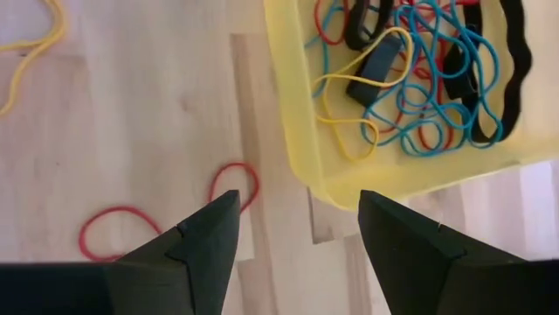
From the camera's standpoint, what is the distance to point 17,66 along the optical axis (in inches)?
6.32

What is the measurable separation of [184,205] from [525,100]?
0.324 m

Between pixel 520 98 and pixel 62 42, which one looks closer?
pixel 62 42

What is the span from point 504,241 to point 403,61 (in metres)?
0.197

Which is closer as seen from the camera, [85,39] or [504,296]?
[504,296]

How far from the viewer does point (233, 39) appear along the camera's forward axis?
195 mm

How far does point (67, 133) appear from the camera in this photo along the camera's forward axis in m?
0.167

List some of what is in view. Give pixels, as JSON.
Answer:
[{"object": "red band", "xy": [150, 220]}]

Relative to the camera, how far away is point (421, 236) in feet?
0.227

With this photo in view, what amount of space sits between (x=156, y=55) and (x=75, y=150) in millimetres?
76

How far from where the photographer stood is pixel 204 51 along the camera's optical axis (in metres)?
0.189

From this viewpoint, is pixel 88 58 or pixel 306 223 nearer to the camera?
pixel 88 58

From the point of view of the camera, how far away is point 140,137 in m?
0.179

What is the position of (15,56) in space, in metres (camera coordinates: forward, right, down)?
(0.160, -0.149, -0.057)

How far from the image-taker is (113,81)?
6.86 inches

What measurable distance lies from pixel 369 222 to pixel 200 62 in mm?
151

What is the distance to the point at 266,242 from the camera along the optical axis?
7.95 inches

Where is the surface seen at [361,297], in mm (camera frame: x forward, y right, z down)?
(224, 65, 110)
